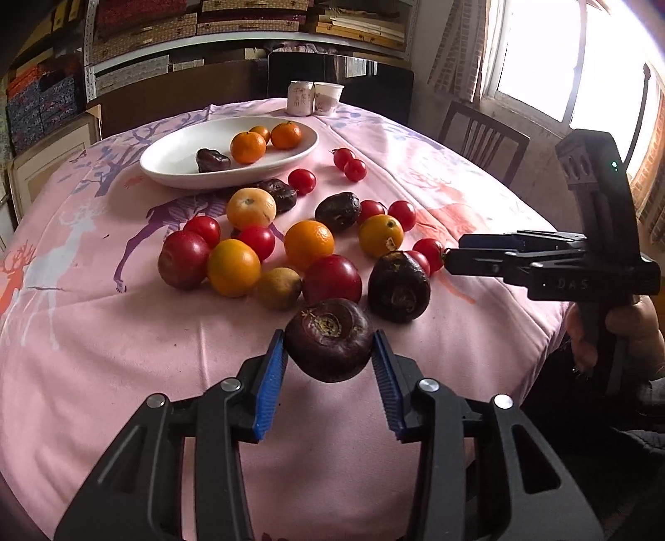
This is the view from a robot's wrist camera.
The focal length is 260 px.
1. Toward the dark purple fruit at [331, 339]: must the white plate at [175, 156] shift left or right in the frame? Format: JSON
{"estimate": "right"}
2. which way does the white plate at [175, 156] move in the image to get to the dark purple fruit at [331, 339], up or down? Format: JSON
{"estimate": "down"}
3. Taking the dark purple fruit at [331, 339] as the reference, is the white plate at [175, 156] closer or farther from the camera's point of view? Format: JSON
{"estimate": "farther"}
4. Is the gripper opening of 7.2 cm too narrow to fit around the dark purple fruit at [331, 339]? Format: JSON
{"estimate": false}
